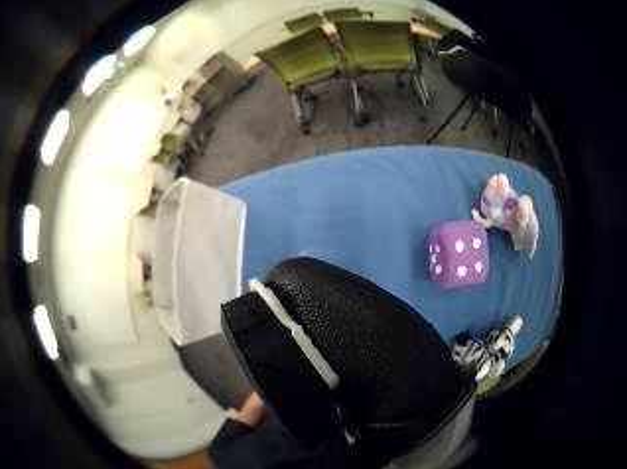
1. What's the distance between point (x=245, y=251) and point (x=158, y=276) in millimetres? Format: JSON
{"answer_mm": 294}
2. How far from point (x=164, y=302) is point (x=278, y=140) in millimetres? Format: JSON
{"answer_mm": 1431}
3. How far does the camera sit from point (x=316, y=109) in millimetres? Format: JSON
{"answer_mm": 1130}
